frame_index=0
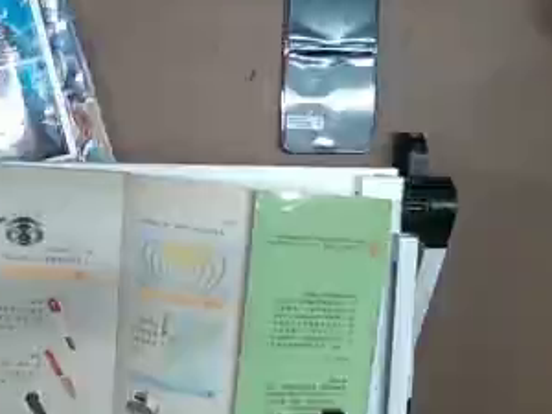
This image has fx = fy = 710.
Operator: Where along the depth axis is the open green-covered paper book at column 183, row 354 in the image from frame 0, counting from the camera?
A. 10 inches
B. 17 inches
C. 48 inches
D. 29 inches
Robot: B. 17 inches
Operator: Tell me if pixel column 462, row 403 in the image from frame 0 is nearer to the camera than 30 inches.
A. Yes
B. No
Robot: A. Yes
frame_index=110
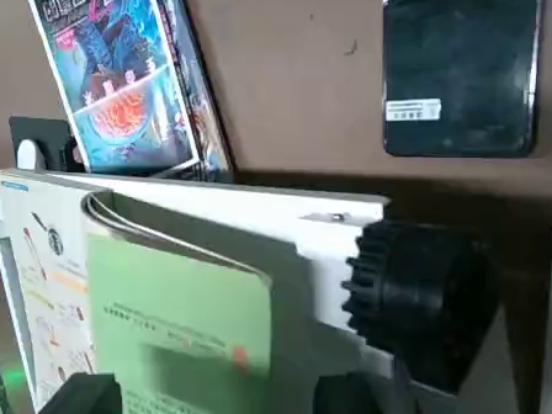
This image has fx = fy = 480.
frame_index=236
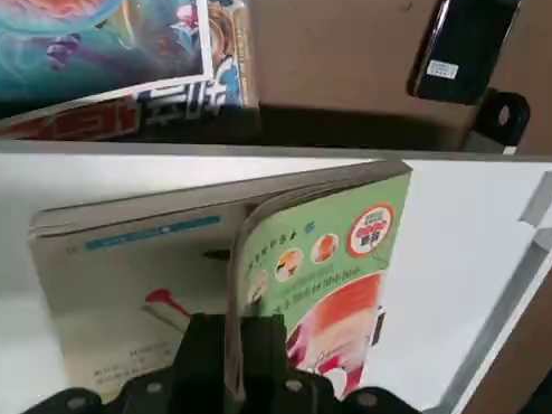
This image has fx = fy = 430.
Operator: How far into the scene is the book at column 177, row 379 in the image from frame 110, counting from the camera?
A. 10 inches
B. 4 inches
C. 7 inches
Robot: C. 7 inches
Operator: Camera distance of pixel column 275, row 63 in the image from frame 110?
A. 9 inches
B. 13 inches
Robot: B. 13 inches
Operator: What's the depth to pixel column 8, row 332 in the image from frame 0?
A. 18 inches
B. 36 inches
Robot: A. 18 inches
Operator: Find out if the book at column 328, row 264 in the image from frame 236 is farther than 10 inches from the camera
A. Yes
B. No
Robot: B. No
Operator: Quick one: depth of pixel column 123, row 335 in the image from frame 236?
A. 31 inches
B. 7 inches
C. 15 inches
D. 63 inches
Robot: B. 7 inches
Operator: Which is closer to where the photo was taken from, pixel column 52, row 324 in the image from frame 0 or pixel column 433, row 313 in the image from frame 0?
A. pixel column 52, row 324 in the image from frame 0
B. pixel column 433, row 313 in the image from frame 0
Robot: A. pixel column 52, row 324 in the image from frame 0
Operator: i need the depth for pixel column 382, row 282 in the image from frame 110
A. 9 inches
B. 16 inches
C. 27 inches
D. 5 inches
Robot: D. 5 inches
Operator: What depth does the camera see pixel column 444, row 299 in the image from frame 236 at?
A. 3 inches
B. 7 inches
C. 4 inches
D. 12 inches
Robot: D. 12 inches
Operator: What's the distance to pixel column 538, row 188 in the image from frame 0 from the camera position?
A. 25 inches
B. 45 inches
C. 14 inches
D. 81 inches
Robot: A. 25 inches
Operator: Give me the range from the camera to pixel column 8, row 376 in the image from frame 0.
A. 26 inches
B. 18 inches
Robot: B. 18 inches
